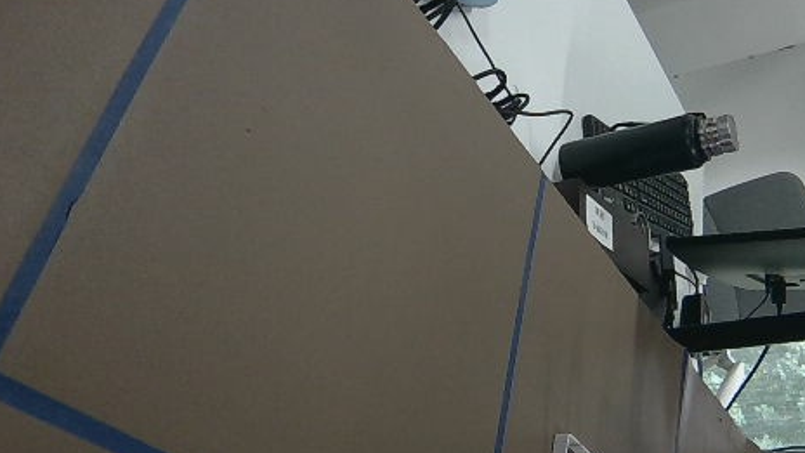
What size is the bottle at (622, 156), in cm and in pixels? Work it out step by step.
Physical size ≈ 22.5 cm
Opposite edges: (561, 170), (734, 131)
Apparent size = √((734 − 561)² + (170 − 131)²) = 177 px
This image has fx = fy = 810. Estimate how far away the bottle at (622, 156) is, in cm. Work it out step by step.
Distance = focal length × physical size ÷ apparent size = 810 × 22.5 ÷ 177 = 103.0 cm
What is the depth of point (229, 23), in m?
0.47
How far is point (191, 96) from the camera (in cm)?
43.8
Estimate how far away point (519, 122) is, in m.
1.01
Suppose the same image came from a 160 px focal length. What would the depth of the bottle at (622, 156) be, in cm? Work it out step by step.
Distance = focal length × physical size ÷ apparent size = 160 × 22.5 ÷ 177 = 20.3 cm
